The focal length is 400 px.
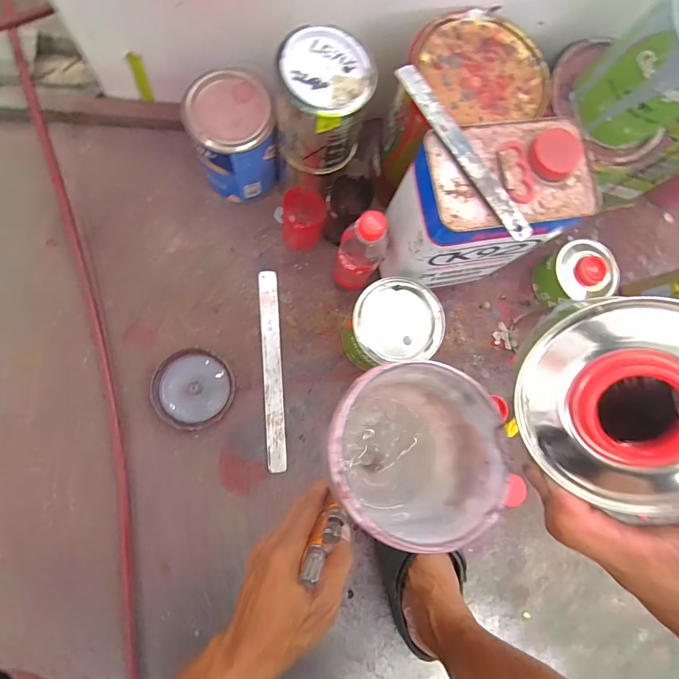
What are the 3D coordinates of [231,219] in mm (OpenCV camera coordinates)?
(-160, -179, 596)

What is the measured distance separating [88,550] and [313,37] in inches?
26.74

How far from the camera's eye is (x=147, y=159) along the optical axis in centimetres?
59.5

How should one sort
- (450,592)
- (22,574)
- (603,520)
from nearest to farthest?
(603,520), (450,592), (22,574)

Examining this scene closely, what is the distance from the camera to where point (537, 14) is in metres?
0.48

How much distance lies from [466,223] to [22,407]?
0.60m

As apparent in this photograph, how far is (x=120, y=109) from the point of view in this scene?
0.58 metres

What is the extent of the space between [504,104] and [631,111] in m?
0.13

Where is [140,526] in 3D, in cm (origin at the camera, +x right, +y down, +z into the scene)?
(-25.7, 24.2, 51.9)

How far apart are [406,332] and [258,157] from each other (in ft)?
0.95

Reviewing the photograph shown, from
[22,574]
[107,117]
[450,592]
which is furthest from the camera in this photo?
[107,117]

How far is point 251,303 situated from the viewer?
583mm

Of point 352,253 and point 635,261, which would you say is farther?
point 635,261

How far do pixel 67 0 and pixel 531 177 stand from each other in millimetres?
523

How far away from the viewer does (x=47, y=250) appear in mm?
550

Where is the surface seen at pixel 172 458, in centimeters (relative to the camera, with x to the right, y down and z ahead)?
(-22.2, 15.8, 53.3)

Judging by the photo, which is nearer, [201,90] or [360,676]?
[201,90]

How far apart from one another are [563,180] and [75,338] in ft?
2.04

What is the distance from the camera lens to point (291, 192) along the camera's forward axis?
535 millimetres

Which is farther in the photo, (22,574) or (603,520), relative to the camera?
(22,574)

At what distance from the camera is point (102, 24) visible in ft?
1.51

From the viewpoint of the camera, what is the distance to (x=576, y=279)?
0.60 meters

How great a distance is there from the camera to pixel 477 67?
454mm
